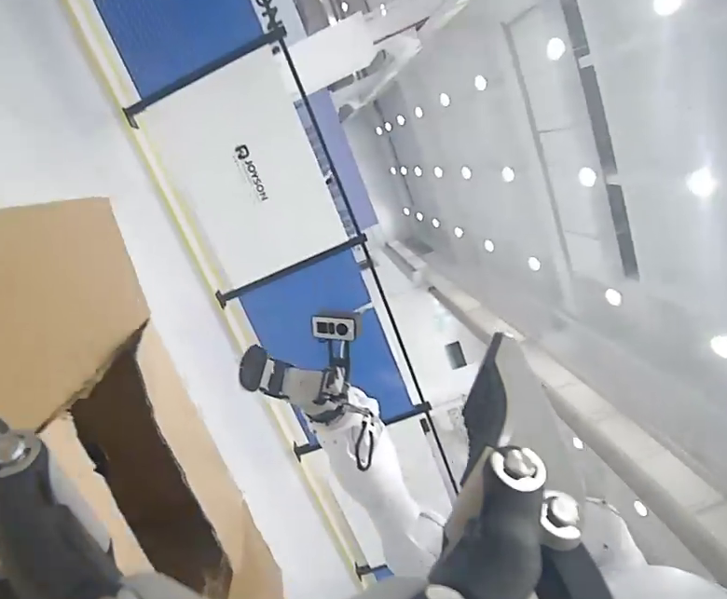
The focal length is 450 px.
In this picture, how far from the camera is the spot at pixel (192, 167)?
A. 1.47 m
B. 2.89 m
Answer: B.
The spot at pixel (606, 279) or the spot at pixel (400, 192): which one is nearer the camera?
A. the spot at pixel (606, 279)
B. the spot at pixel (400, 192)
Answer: A.
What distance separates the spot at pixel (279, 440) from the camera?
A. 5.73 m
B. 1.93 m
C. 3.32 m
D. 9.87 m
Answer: C.
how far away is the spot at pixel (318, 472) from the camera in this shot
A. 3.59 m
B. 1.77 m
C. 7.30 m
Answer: A.
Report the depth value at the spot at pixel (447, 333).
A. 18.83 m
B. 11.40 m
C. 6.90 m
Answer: C.
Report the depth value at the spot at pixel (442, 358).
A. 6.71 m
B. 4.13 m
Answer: A.
